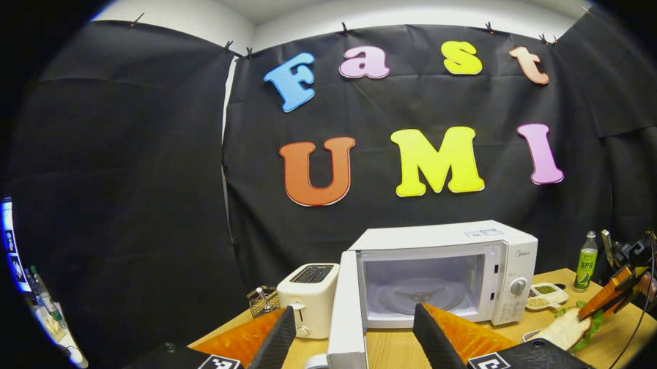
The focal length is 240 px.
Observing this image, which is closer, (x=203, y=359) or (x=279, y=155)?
(x=203, y=359)

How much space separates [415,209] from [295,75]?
2.885ft

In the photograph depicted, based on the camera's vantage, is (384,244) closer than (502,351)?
No

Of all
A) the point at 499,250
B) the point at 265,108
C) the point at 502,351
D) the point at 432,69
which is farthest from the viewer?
the point at 265,108

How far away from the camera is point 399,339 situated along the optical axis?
38.3cm

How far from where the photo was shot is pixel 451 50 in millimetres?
834

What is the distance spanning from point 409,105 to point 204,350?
38.83 inches

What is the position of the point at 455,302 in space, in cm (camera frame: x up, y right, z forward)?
(-31.5, 29.9, 43.0)

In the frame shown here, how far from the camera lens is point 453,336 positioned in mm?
81

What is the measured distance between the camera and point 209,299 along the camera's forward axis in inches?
31.47

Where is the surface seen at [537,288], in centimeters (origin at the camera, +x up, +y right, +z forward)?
(-33.1, 60.3, 41.0)

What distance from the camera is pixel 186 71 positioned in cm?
85.8

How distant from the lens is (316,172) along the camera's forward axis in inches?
36.60

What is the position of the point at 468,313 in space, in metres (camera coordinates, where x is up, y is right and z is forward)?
(-0.319, 0.302, 0.372)

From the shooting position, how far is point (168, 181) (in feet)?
2.573

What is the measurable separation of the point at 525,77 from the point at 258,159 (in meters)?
1.319

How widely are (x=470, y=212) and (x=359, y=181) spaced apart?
1.431 ft

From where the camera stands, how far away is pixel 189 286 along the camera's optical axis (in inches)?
29.49

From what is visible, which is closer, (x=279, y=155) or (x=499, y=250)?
(x=499, y=250)

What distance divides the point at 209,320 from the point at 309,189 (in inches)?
31.10

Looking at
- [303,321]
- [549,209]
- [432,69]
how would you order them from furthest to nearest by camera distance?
1. [432,69]
2. [549,209]
3. [303,321]

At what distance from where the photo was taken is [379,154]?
0.869m

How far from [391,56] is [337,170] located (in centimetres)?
65.7
